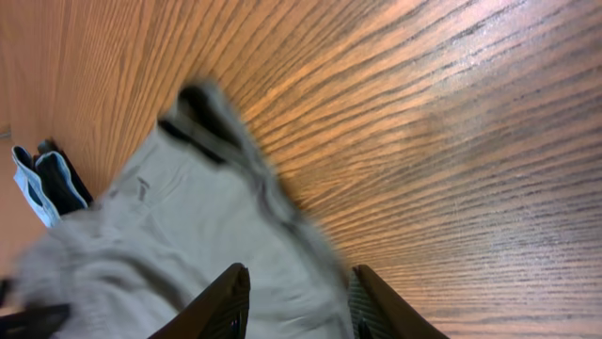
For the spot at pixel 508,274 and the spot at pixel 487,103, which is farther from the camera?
The farther one is the spot at pixel 508,274.

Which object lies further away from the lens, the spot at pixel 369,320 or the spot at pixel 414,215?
The spot at pixel 414,215 is the farther one.

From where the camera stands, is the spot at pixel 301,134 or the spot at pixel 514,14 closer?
The spot at pixel 514,14 is the nearer one.

